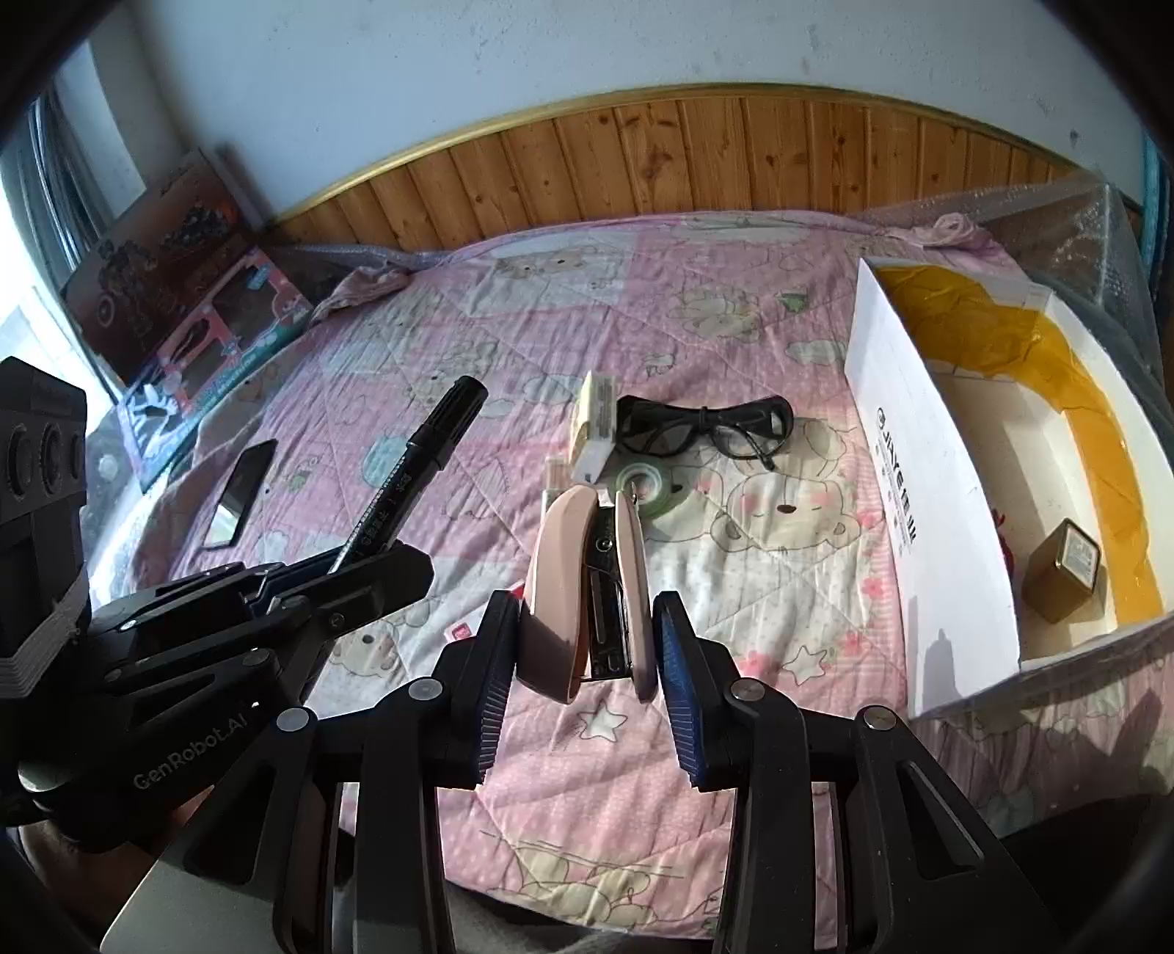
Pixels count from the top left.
To drag the white cardboard box at column 939, row 425 toward the centre of the photo, which way should it be pulled, right or left?
left
Would shoving the white cardboard box at column 939, row 425 rightward bring it closer to the middle of the picture?
no
